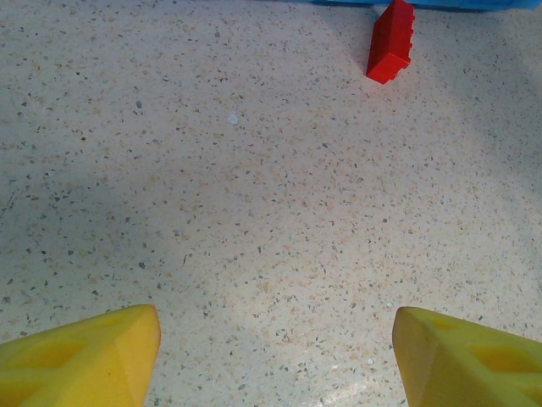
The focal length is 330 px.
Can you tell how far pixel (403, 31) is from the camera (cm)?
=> 27.1
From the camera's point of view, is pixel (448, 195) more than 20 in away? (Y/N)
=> N
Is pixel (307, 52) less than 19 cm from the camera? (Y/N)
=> N
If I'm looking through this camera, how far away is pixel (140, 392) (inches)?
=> 3.2
